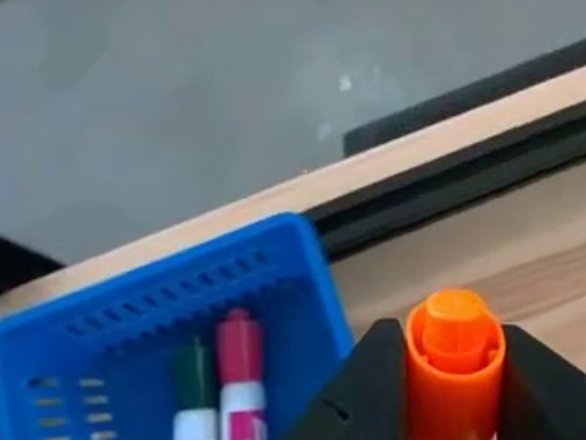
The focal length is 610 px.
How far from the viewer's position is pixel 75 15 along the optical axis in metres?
1.43

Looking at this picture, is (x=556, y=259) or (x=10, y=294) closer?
(x=556, y=259)

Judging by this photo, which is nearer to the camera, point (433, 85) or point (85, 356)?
point (85, 356)

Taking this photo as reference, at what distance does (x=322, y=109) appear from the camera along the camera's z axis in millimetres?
1203

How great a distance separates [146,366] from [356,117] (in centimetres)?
97.7

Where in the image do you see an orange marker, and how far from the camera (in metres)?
(450, 412), 0.088 metres

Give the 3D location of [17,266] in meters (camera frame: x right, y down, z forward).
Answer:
(-0.117, 0.021, 0.286)

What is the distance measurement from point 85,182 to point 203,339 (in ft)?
3.58

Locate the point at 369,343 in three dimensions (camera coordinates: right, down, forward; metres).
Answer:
(0.012, 0.019, 0.093)

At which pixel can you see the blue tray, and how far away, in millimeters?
(154, 343), 251 millimeters

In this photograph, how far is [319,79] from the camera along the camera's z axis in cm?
122.8

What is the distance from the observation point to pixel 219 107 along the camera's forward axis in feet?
4.14

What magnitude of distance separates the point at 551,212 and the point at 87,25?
135.7 centimetres

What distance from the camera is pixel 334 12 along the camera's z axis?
1273 millimetres

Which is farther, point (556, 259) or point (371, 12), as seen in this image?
point (371, 12)

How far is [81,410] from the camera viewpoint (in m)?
0.23

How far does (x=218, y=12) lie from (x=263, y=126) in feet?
0.99

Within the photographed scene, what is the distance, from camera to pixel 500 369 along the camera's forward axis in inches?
3.35

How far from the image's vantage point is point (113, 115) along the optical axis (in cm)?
131.5
